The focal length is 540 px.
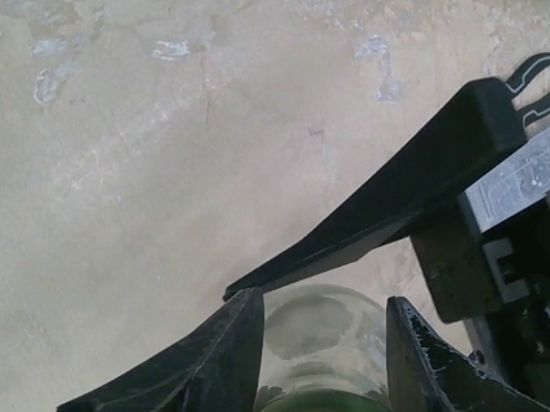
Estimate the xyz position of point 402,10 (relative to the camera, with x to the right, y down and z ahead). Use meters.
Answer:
(0.107, -0.163, 0.436)

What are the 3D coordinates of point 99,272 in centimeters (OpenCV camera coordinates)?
(-10.7, 4.2, 35.2)

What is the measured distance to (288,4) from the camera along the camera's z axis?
39.6 centimetres

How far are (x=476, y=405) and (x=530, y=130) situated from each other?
0.49 m

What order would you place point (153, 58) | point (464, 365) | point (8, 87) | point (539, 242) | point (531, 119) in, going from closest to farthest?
point (464, 365), point (539, 242), point (8, 87), point (153, 58), point (531, 119)

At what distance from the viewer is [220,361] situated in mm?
96

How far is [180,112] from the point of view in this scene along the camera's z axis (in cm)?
36.8

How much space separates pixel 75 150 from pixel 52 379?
13.9cm

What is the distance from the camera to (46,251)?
13.38 inches

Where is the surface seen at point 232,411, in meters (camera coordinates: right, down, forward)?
(-0.008, 0.039, 0.103)

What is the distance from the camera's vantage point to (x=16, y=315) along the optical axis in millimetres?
335

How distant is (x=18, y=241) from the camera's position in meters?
0.33

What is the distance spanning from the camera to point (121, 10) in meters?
0.35

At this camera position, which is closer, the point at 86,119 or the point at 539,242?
the point at 539,242

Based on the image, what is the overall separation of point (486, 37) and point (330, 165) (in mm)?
205

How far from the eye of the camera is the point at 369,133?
1.403ft

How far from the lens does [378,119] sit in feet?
1.41

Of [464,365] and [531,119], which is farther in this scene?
[531,119]

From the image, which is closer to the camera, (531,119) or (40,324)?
(40,324)

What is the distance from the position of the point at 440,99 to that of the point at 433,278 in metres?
0.29

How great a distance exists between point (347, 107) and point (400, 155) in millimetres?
265

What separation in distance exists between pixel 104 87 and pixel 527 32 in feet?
1.28

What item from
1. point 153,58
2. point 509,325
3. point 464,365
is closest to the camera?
point 464,365
